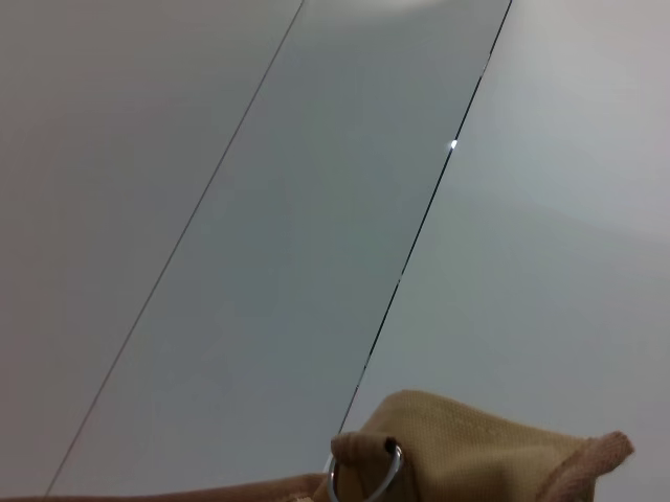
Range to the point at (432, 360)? 35.0 inches
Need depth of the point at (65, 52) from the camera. 17.4 inches
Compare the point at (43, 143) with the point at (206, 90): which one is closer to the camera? the point at (43, 143)
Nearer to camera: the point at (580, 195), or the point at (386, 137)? the point at (386, 137)
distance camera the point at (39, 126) 17.1 inches
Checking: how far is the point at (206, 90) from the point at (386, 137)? 11.7 inches
